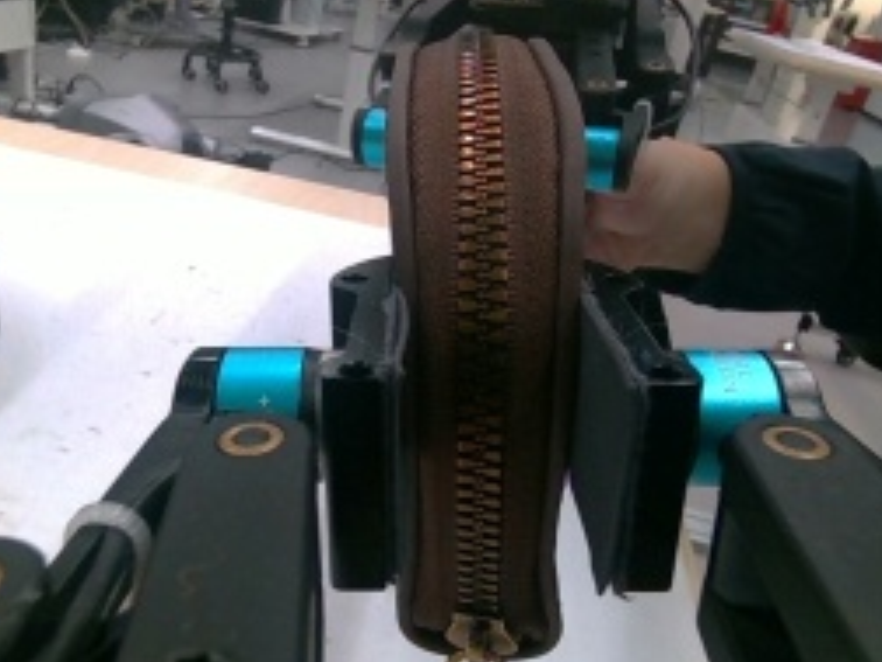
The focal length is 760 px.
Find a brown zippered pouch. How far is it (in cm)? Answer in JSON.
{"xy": [488, 152], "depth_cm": 9.5}
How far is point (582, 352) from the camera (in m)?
0.09
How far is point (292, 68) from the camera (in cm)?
387.9
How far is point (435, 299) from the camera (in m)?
0.10
